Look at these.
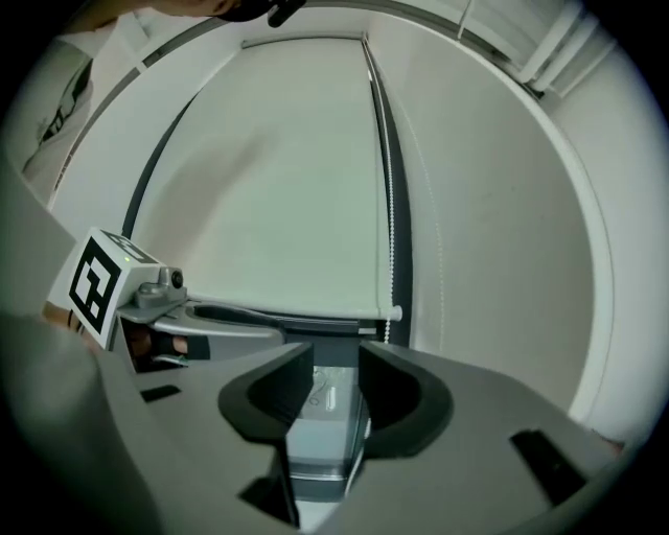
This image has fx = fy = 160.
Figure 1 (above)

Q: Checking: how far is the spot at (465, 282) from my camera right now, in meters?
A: The z-distance from the camera to the spot at (465, 282) is 0.135m.
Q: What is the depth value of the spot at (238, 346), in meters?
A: The spot at (238, 346) sits 0.103m from the camera.
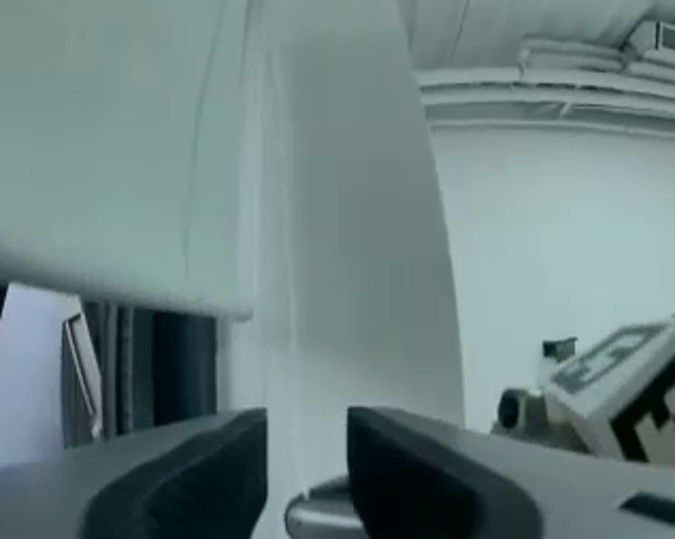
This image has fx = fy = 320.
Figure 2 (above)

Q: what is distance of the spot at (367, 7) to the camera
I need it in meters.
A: The z-distance from the camera to the spot at (367, 7) is 0.353m.
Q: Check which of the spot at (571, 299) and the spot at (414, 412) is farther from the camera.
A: Seen from the camera, of the spot at (571, 299) and the spot at (414, 412) the further one is the spot at (571, 299).
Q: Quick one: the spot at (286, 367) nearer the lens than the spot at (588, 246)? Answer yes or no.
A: Yes.
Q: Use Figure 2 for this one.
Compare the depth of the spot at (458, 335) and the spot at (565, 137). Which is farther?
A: Depth comparison of the spot at (458, 335) and the spot at (565, 137): the farther is the spot at (565, 137).
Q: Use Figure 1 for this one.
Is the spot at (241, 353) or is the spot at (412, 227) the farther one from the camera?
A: For the spot at (241, 353) versus the spot at (412, 227), the deeper object is the spot at (412, 227).
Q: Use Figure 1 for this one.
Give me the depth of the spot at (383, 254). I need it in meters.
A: In camera coordinates, the spot at (383, 254) has a depth of 0.260m.
